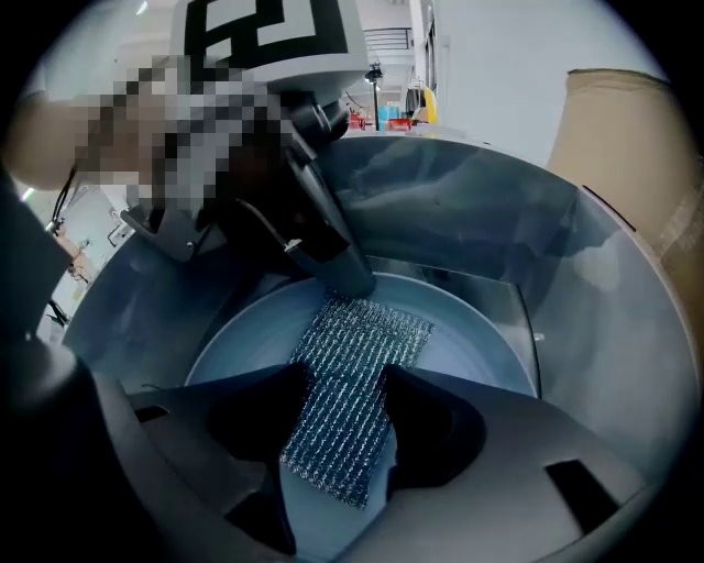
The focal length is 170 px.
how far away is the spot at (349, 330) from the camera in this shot 11.1 cm
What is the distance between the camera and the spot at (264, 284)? 18.2 cm
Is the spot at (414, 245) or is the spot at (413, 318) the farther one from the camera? the spot at (414, 245)
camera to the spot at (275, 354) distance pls 12.9 cm
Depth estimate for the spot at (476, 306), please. 14.8 cm
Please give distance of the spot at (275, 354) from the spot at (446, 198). 19.4 cm
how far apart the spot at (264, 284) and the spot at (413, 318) 16.3 cm
